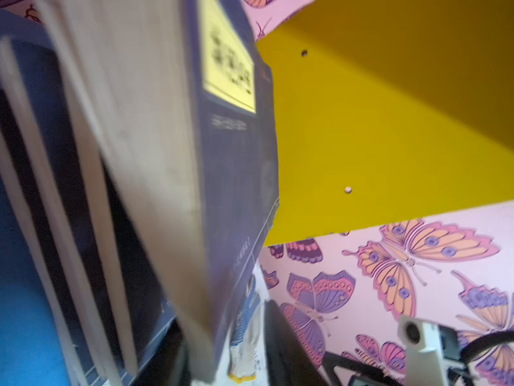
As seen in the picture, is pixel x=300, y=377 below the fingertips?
yes
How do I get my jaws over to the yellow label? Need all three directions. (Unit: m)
0.001 metres to the right, 0.090 metres up, 0.044 metres forward
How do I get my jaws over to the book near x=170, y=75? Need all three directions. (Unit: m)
0.013 metres to the left, 0.087 metres up, 0.004 metres back
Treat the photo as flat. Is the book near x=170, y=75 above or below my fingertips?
above
